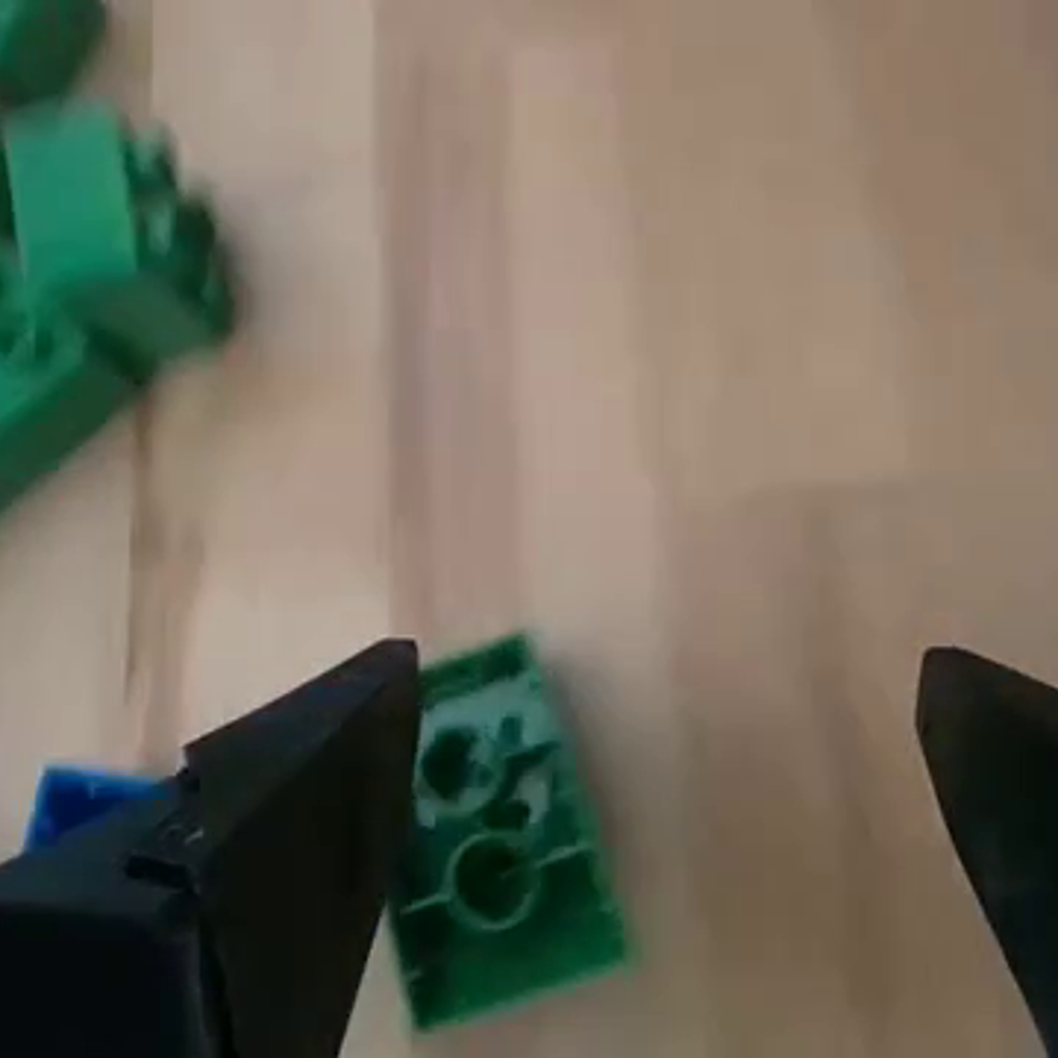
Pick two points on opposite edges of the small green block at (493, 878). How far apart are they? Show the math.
Actual size ≈ 4.7 cm
Edges: (438, 663), (524, 999)
Apparent size = √((524 − 438)² + (999 − 663)²) = 347 px
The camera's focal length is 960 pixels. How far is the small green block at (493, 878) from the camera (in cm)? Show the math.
Depth = focal length × actual size / apparent size = 960 × 4.7 / 347 = 13.0 cm
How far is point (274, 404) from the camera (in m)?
0.176
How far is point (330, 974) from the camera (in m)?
0.081
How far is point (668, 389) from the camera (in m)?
0.172
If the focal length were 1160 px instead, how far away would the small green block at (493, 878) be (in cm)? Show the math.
Depth = focal length × actual size / apparent size = 1160 × 4.7 / 347 = 15.7 cm
